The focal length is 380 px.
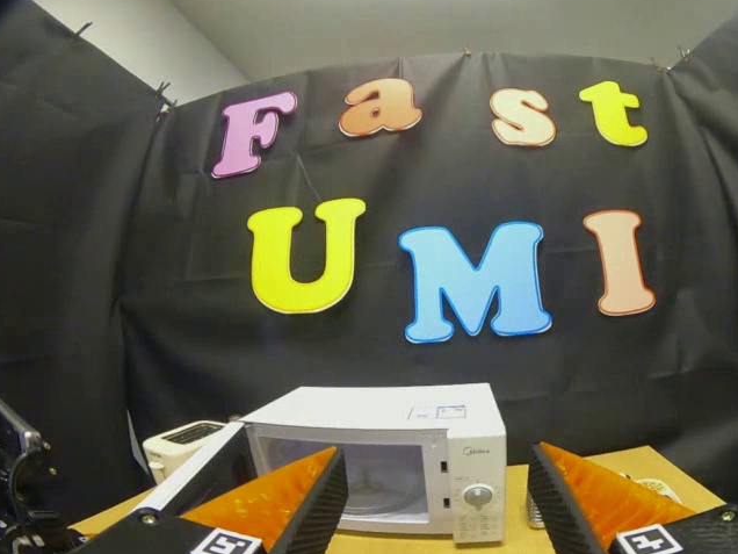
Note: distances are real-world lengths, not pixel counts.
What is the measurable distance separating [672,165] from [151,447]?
4.913ft

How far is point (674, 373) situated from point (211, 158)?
1504 millimetres

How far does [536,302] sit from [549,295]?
37 millimetres

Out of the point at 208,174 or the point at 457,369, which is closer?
the point at 457,369

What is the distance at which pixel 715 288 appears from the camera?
63.7 cm

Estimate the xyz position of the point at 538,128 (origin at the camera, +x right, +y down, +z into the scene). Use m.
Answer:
(0.451, -0.481, 0.878)

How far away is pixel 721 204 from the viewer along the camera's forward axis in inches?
25.71

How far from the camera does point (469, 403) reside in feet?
1.843

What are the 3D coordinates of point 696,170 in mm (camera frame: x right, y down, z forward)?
(898, -372, 702)

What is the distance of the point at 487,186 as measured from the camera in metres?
0.875

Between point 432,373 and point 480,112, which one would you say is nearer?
point 432,373

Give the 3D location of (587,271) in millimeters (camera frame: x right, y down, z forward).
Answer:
(521, -22, 778)

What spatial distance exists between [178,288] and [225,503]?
1.045 meters

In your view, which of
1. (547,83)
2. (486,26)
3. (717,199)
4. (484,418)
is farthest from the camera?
(486,26)

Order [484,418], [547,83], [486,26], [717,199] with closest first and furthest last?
1. [484,418]
2. [717,199]
3. [547,83]
4. [486,26]

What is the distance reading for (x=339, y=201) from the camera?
3.101ft

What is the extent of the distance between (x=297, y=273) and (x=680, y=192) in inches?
42.34

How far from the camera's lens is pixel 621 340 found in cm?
72.1

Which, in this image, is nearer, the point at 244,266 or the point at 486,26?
the point at 244,266

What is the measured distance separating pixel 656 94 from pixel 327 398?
139.4cm

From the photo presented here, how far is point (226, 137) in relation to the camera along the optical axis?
3.558 ft

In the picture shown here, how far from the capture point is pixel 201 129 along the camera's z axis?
1129mm

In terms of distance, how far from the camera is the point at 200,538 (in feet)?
0.219
